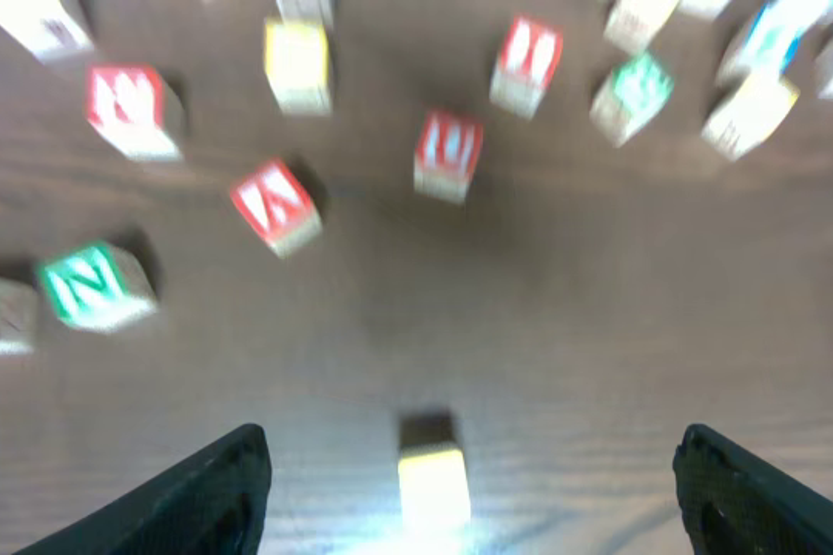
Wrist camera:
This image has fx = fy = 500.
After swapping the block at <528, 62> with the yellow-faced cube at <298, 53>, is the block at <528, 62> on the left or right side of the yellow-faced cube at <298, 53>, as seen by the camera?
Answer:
left
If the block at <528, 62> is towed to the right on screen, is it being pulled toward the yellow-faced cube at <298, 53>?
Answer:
no
